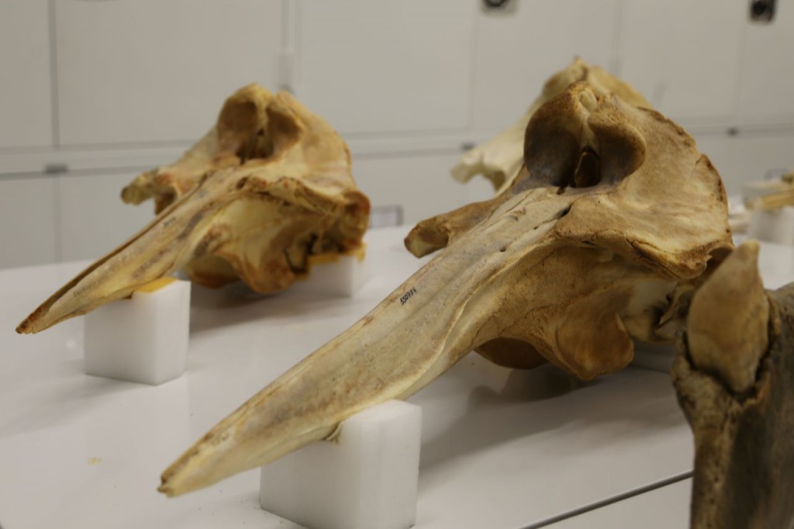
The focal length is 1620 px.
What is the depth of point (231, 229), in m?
1.77
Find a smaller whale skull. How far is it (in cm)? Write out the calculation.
Location: (509, 280)
Endpoints: (164, 491), (708, 161)
Apparent size = √((708 - 164)² + (491 - 161)²) = 636 px
Real size ≈ 59.5 cm
Depth = focal length · real size / apparent size = 1620 · 59.5 / 636 = 151.6 cm
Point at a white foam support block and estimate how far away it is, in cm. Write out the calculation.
Location: (140, 336)
Endpoints: (85, 368), (189, 307)
Apparent size = √((189 - 85)² + (368 - 307)²) = 121 px
Real size ≈ 12.0 cm
Depth = focal length · real size / apparent size = 1620 · 12.0 / 121 = 160.7 cm
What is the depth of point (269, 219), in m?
1.82
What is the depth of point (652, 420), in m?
1.58
